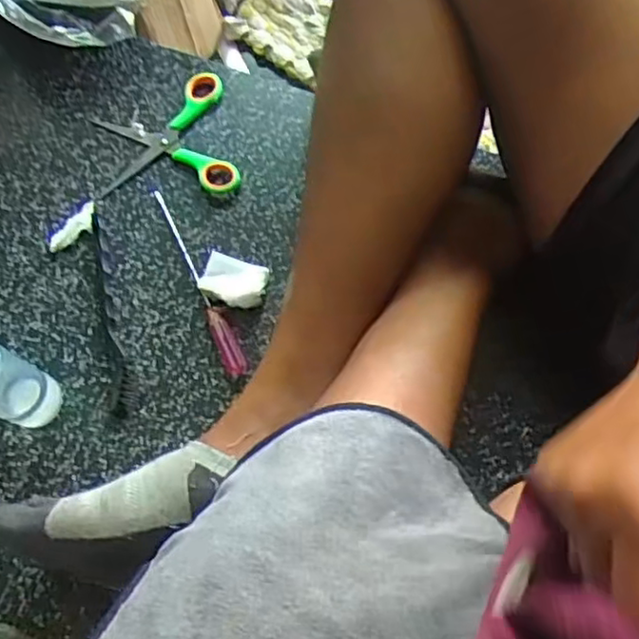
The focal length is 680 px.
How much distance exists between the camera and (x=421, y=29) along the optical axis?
46.2 cm

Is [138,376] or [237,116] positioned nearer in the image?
[138,376]

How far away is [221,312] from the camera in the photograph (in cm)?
55.2

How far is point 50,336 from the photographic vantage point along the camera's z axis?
21.77 inches

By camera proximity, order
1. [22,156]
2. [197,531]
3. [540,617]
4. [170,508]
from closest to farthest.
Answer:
1. [540,617]
2. [197,531]
3. [170,508]
4. [22,156]

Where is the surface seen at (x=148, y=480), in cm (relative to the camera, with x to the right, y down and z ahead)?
(-11.4, 10.8, 45.2)

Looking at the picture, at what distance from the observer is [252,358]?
1.788ft

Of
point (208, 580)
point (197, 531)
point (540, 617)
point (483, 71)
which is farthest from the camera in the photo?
point (483, 71)

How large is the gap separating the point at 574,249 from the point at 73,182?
1.380 ft

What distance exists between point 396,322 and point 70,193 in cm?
32.3

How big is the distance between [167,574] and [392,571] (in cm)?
9.7

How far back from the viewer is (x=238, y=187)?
58.9cm

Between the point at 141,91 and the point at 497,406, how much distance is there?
422mm

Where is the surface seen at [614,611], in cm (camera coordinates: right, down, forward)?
(9.6, 9.5, 21.9)

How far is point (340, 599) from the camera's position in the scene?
0.274 meters

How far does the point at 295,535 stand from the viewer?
0.302m

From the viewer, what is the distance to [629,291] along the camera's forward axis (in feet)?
1.400

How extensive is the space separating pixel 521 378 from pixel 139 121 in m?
0.399

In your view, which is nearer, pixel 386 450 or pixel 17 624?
pixel 386 450

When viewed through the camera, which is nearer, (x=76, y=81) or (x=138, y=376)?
(x=138, y=376)

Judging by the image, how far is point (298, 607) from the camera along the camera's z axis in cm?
26.8

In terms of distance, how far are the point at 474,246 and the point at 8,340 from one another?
1.249ft

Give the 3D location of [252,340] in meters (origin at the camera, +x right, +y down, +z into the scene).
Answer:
(-0.054, 0.017, 0.551)
